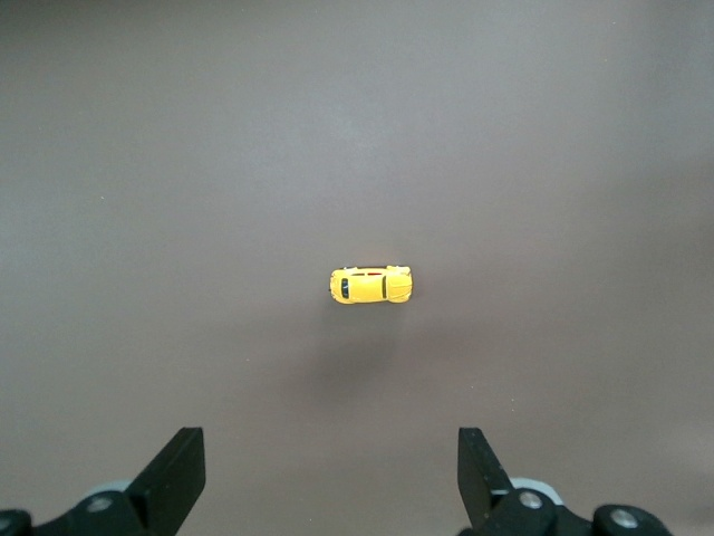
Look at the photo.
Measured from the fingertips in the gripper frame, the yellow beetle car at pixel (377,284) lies 1 inch to the right, 1 inch up and 15 inches forward.
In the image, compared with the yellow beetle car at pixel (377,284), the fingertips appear lower.
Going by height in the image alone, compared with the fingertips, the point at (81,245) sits higher.
